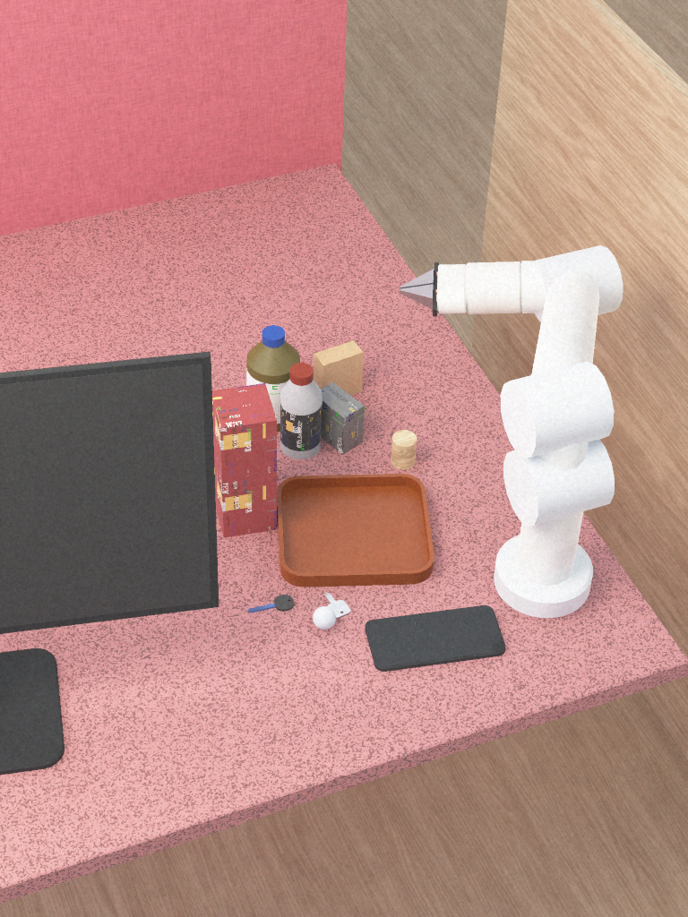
**Question:** Estimate, in the real 3D scene, the distance from the key at (338,606) to the box at (339,367).
(A) 0.6 m (B) 0.4 m (C) 1.2 m (D) 0.8 m
**Answer:** B

**Question:** How far would I have to move to get from the phone at (434,638) to the point at (580,467) in a straight line?
(A) 0.3 m (B) 0.9 m (C) 0.5 m (D) 1.7 m
**Answer:** A

**Question:** I want to know how far the key at (338,606) is from the camera.
(A) 3.1 m (B) 2.1 m
**Answer:** B

**Question:** Could you estimate how far the box at (339,367) is from the camera?
(A) 1.1 m (B) 2.4 m (C) 0.5 m
**Answer:** B

**Question:** Figure out whether the phone at (434,638) or the point at (108,497) is nearer the camera.
(A) the point at (108,497) (B) the phone at (434,638)
**Answer:** A

